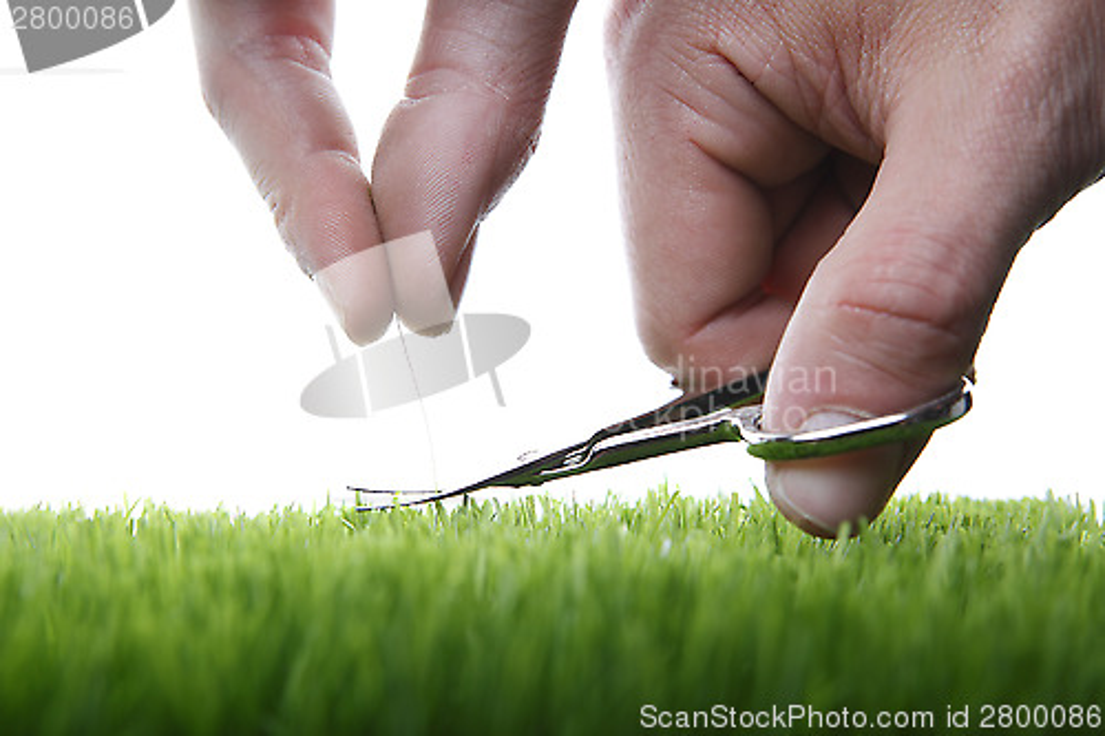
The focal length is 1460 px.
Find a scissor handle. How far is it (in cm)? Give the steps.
Location: (854, 429)
Endpoints: (750, 445), (969, 409)
Size in pixels = √((969 − 750)² + (445 − 409)²) = 222 px
Actual size ≈ 2.9 cm
Depth = focal length × actual size / size in pixels = 1460 × 2.9 / 222 = 19.1 cm
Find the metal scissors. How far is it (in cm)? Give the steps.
Location: (699, 429)
Endpoints: (350, 487), (969, 398)
Size in pixels = √((969 − 350)² + (487 − 398)²) = 625 px
Actual size ≈ 9.2 cm
Depth = focal length × actual size / size in pixels = 1460 × 9.2 / 625 = 21.5 cm
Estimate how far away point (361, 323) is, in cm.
23.4
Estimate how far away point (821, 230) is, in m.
0.256
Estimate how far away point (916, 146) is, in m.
0.192
